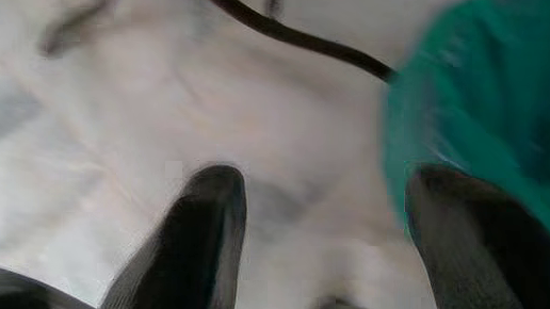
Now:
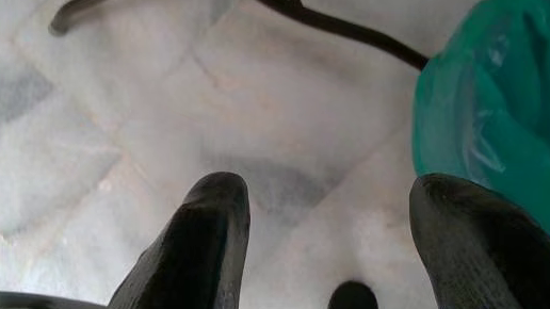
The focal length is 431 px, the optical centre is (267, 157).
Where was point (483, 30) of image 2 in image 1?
[440, 34]
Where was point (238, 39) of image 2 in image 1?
[220, 60]
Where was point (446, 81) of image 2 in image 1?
[407, 85]
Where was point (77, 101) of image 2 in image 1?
[63, 120]
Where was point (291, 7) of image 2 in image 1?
[269, 25]
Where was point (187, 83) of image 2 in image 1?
[170, 102]
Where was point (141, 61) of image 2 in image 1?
[126, 81]
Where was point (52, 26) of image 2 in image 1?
[43, 48]
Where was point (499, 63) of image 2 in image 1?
[454, 63]
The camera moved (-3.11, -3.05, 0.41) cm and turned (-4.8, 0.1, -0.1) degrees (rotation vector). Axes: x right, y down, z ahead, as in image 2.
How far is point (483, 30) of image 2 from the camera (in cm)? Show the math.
In image 1: (440, 34)
Lens distortion: small
Without the rotation = (440, 34) rotated by (4.8, -0.1, 0.1) degrees = (444, -6)
Shift in x = 444 - 483 = -39 px
Pixels from centre = 444 - 267 = 177 px
Depth = (focal length · move right - pixels from centre · move ahead) / shift = (431 · (-3.11) - 177 · 0.41) / (-39) = (-1340.41 - 72.57) / (-39) = -1412.98 / (-39) = 36.2 cm
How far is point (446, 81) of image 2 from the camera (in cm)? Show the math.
In image 1: (407, 85)
Lens distortion: small
Without the rotation = (407, 85) rotated by (4.8, -0.1, 0.1) degrees = (409, 48)
Shift in x = 409 - 446 = -37 px
Pixels from centre = 409 - 267 = 142 px
Depth = (focal length · move right - pixels from centre · move ahead) / shift = (431 · (-3.11) - 142 · 0.41) / (-37) = (-1340.41 - 58.22) / (-37) = -1398.63 / (-37) = 37.8 cm
